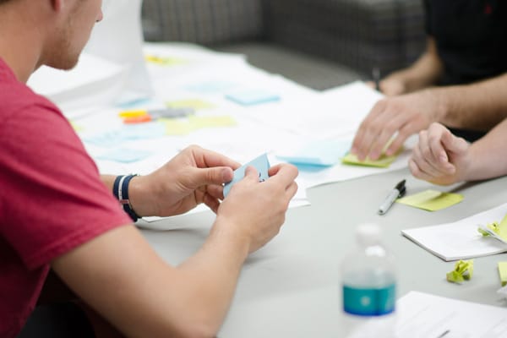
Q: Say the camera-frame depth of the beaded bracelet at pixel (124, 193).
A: Roughly 144.4cm.
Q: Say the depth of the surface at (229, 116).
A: Roughly 184.8cm.
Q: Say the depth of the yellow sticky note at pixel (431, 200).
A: Roughly 146.5cm.
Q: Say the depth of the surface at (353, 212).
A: Roughly 144.2cm.
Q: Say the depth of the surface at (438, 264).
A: Roughly 130.2cm.
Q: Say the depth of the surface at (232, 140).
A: Roughly 171.7cm.
